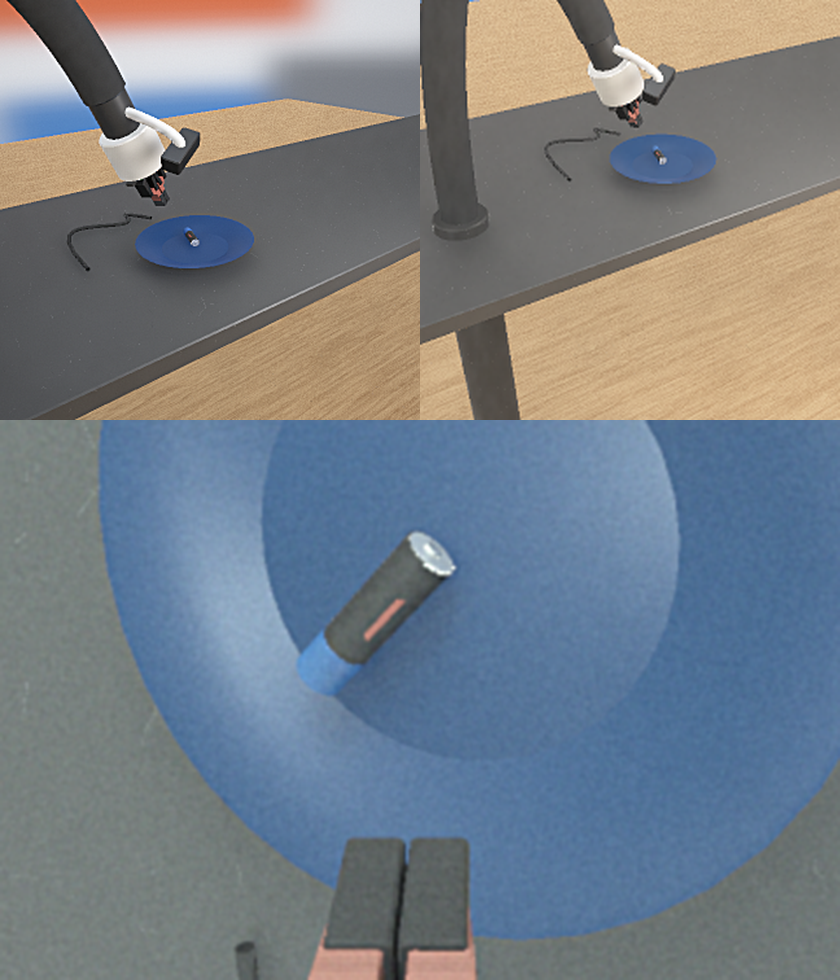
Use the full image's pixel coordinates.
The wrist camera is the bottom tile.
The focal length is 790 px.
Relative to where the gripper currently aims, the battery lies 0.6 in left and 0.3 in up.
